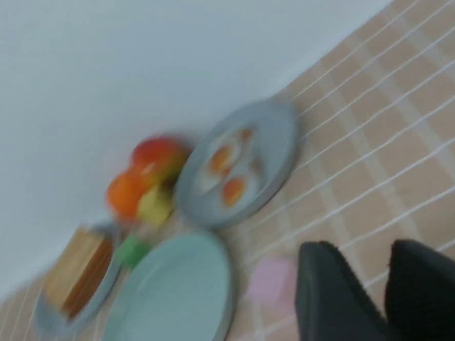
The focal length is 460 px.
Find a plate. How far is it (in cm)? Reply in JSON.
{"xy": [268, 117], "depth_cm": 56.0}
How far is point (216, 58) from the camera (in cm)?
57.8
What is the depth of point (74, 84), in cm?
60.4
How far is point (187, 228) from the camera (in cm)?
56.5
